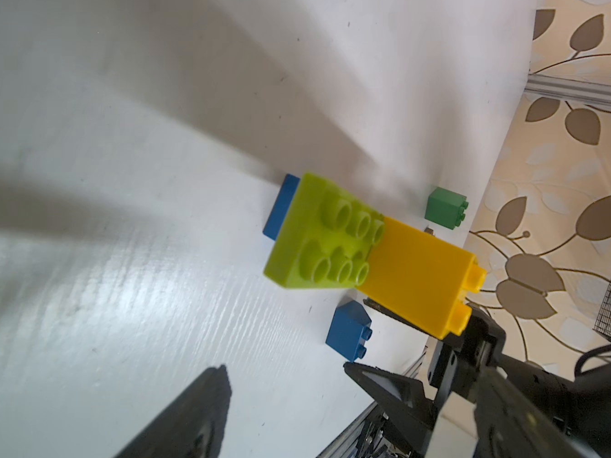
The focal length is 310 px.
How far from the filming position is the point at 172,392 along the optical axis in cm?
15.4

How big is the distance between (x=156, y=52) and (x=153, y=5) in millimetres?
12

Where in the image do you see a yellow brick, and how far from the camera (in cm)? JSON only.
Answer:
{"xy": [418, 279], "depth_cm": 12.4}

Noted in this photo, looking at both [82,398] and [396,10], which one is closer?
[82,398]

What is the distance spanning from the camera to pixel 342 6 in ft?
0.460

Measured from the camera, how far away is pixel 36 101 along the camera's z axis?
0.083 meters

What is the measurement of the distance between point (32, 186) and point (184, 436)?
0.231 feet

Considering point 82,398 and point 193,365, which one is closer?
point 82,398

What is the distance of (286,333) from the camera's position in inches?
8.35

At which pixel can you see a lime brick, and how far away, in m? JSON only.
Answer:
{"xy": [322, 238], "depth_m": 0.100}

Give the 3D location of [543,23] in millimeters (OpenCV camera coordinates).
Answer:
(483, -394, 531)

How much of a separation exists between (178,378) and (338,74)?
0.159 m

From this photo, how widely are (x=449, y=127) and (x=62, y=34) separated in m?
0.339

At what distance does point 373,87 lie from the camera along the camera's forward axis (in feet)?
0.602

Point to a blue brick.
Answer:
[281,208]

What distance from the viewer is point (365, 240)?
0.405 feet

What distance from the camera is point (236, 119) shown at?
0.124 metres

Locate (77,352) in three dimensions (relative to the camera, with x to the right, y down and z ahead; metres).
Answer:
(-0.073, 0.038, 0.116)

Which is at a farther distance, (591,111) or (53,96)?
(591,111)

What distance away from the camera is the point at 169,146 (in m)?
0.110
